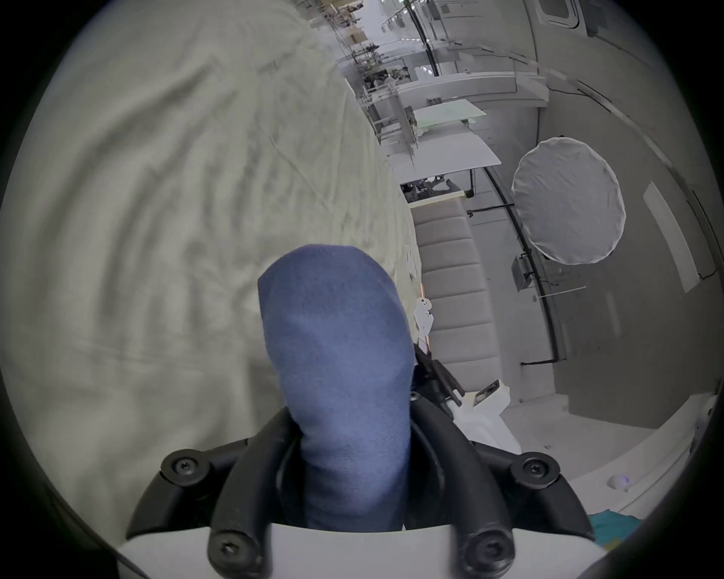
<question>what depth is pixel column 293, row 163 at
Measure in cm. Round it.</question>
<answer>22</answer>
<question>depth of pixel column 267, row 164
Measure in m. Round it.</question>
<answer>0.18</answer>
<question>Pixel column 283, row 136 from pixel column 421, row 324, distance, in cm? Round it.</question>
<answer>80</answer>
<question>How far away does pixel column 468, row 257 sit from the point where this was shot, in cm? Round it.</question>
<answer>105</answer>
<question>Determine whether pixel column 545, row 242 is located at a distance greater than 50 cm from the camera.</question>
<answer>Yes.</answer>
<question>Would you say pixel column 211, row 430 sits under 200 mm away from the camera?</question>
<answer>Yes.</answer>
